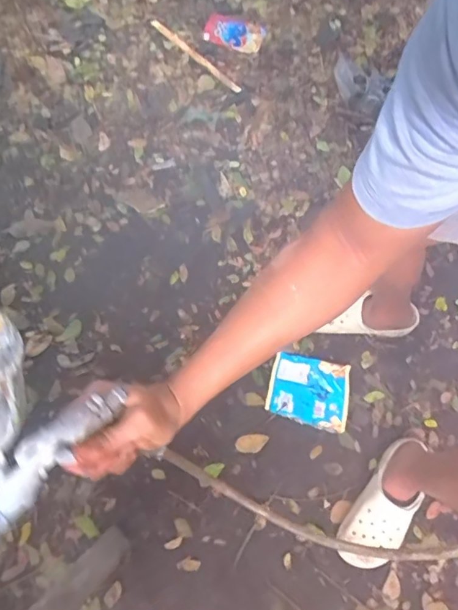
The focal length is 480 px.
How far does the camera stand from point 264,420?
1.002 m

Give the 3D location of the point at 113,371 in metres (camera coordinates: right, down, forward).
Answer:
(-0.242, 0.139, 1.018)

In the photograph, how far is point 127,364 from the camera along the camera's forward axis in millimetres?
1019

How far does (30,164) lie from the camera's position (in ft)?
3.924

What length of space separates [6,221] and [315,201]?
2.381 feet

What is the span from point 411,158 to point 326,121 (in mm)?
958

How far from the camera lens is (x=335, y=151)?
46.48 inches

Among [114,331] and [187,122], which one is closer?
[114,331]

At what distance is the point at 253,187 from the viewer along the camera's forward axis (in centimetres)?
117.3

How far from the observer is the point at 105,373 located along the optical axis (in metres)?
1.014

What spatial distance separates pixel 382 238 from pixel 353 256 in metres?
0.030

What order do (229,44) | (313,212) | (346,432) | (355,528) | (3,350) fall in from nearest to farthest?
(3,350), (355,528), (346,432), (313,212), (229,44)

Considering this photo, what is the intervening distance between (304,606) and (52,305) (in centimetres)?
78.8

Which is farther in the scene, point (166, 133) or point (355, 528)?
point (166, 133)

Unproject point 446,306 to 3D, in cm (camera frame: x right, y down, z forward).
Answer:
(48.9, 0.4, 108.8)

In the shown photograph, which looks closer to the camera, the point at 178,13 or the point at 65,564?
the point at 65,564

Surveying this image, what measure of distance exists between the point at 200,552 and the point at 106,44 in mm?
1236

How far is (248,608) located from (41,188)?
1.005 metres

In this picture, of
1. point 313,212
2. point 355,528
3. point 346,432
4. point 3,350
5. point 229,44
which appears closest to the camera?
point 3,350

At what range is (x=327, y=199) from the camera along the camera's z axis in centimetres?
114.9

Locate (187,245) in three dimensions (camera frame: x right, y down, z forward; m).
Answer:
(-0.096, -0.140, 1.131)

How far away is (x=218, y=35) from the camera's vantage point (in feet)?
4.147

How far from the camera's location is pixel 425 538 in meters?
0.923
